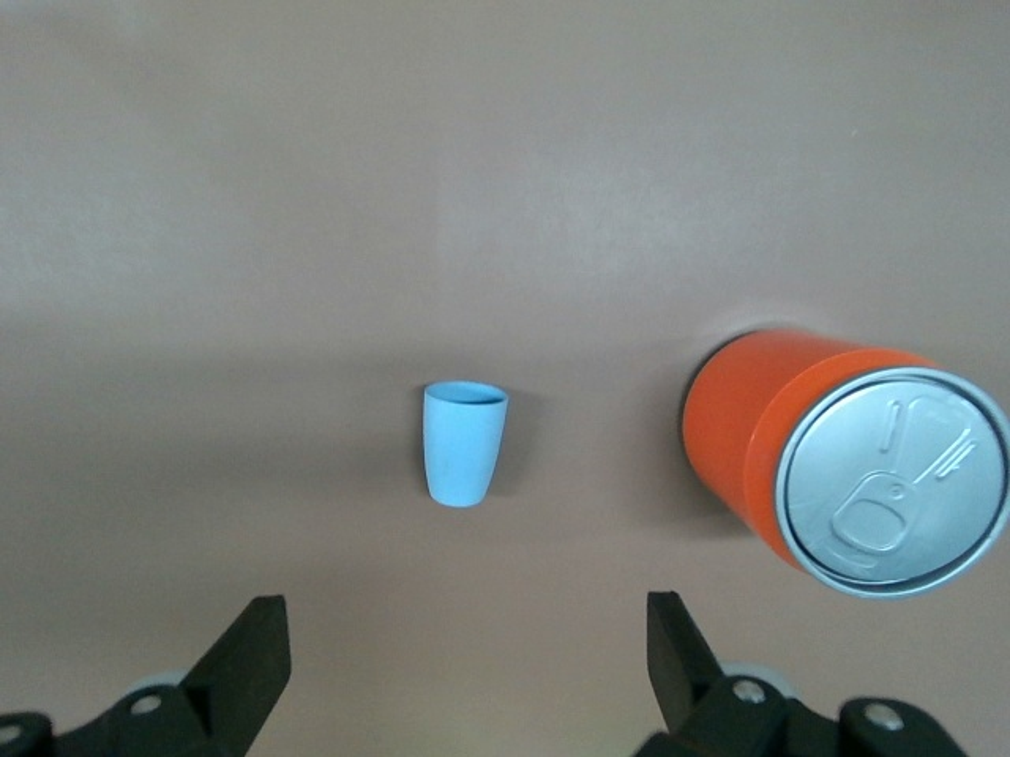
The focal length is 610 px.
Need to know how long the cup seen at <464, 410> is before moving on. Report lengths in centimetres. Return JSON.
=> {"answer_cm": 12.0}
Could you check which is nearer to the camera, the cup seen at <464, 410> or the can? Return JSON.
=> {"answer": "can"}
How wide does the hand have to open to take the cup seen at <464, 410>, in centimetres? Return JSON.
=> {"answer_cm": 7.2}
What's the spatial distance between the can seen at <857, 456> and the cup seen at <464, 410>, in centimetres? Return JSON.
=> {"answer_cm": 30.7}
